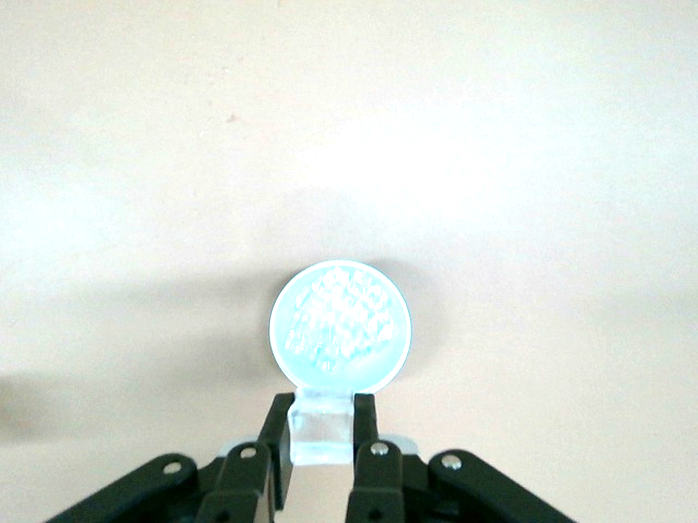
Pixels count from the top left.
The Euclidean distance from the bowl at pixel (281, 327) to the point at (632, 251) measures 14.8 in.
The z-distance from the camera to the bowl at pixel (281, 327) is 16.6 in.
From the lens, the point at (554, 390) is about 18.1 in away.
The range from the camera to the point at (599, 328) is 17.8 in.
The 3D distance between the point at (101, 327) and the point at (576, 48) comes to 23.0 in.
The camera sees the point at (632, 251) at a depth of 17.5 in.
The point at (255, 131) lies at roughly 17.4 in from the camera.
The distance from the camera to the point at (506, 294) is 17.8 in.
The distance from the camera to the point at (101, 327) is 18.2 in.
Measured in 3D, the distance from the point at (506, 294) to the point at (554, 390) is 4.8 in.
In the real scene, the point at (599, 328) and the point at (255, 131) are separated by 16.7 in, point to point.
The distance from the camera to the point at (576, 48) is 16.8 in.
